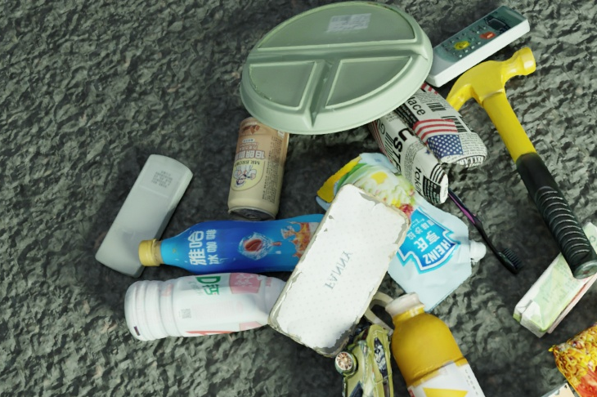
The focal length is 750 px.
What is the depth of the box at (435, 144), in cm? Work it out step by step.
Endpoints: (374, 121), (446, 199)
Real span ≈ 11.9 cm
Span in pixels = √((446 - 374)² + (199 - 121)²) = 106 px
Depth = focal length · real span / span in pixels = 750 · 11.9 / 106 = 84.2 cm
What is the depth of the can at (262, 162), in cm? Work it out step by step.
Endpoints: (264, 124), (249, 219)
Real span ≈ 11.1 cm
Span in pixels = √((264 - 249)² + (219 - 124)²) = 96 px
Depth = focal length · real span / span in pixels = 750 · 11.1 / 96 = 86.7 cm
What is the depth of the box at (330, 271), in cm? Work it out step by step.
Endpoints: (380, 200), (298, 343)
Real span ≈ 17.0 cm
Span in pixels = √((380 - 298)² + (343 - 200)²) = 165 px
Depth = focal length · real span / span in pixels = 750 · 17.0 / 165 = 77.3 cm
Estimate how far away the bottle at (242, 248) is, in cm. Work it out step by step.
Endpoints: (139, 252), (309, 242)
Real span ≈ 19.3 cm
Span in pixels = √((309 - 139)² + (252 - 242)²) = 170 px
Depth = focal length · real span / span in pixels = 750 · 19.3 / 170 = 85.1 cm
